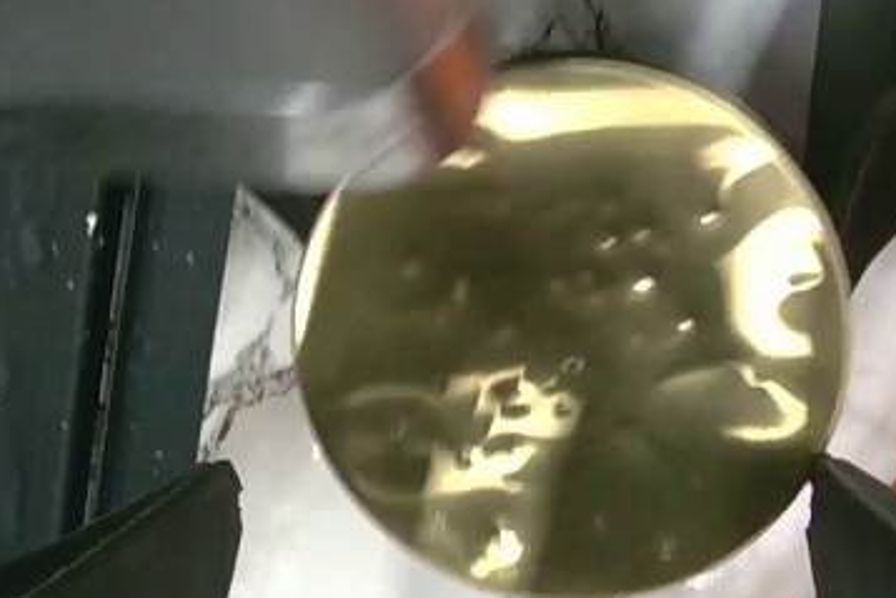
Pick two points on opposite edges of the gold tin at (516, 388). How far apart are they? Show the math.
Real span ≈ 8.0 cm
Opposite edges: (363, 505), (800, 174)
Span in pixels = √((800 − 363)² + (505 − 174)²) = 548 px
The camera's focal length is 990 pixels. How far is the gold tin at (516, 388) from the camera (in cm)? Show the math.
Distance = focal length × real span / span in pixels = 990 × 8.0 / 548 = 14.5 cm
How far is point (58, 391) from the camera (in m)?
0.226
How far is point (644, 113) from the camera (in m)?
0.134
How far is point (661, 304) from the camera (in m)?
0.139
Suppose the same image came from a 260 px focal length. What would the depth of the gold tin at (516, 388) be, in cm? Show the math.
Distance = focal length × real span / span in pixels = 260 × 8.0 / 548 = 3.8 cm
